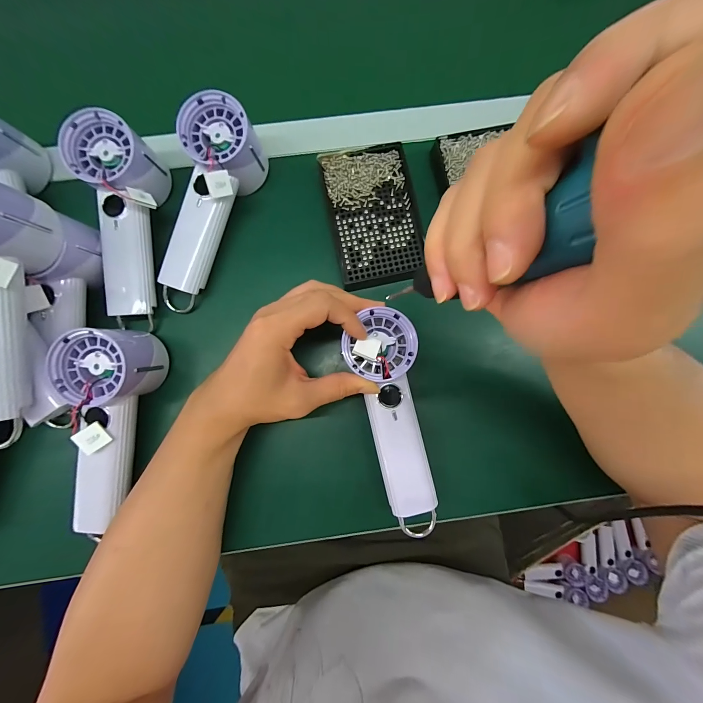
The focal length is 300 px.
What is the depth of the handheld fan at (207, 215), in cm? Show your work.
Edge pixels: (214, 89), (188, 313)
True size ≈ 22.2 cm
Size in the image = √((214 − 188)² + (313 − 89)²) = 226 px
Distance from the camera = focal length × true size ÷ size in the image = 300 × 22.2 ÷ 226 = 29.5 cm
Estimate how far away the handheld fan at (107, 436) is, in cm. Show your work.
Edge pixels: (141, 331), (75, 532)
True size ≈ 18.1 cm
Size in the image = √((141 − 75)² + (532 − 331)²) = 212 px
Distance from the camera = focal length × true size ÷ size in the image = 300 × 18.1 ÷ 212 = 25.6 cm
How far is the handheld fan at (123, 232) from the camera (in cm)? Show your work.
Edge pixels: (87, 107), (153, 329)
True size ≈ 22.4 cm
Size in the image = √((153 − 87)² + (329 − 107)²) = 232 px
Distance from the camera = focal length × true size ÷ size in the image = 300 × 22.4 ÷ 232 = 29.0 cm
